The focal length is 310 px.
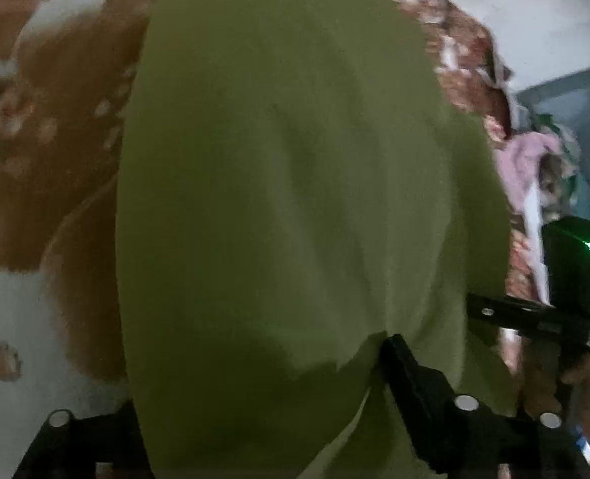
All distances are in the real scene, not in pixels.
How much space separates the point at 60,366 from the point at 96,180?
6.7 centimetres

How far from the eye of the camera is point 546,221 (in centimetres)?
73.1

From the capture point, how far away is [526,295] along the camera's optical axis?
1.945ft

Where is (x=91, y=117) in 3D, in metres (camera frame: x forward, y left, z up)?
(0.102, 0.084, 0.053)

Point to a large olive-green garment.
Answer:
(299, 186)

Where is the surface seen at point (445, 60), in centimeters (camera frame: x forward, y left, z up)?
(52.0, -30.8, 38.6)

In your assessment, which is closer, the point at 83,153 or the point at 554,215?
the point at 83,153

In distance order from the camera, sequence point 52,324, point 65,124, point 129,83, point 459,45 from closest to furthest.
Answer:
point 52,324 → point 65,124 → point 129,83 → point 459,45

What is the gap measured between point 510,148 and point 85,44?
3.060ft

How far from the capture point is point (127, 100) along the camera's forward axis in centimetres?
11.5

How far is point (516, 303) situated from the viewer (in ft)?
0.59

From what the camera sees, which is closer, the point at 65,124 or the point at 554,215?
the point at 65,124

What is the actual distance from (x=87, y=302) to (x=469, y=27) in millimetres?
928

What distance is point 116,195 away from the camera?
0.10m

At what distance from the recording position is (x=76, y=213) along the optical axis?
0.09 meters

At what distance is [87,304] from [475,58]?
0.92 m

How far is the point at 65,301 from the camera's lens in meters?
0.08

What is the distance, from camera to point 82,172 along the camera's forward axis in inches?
3.77
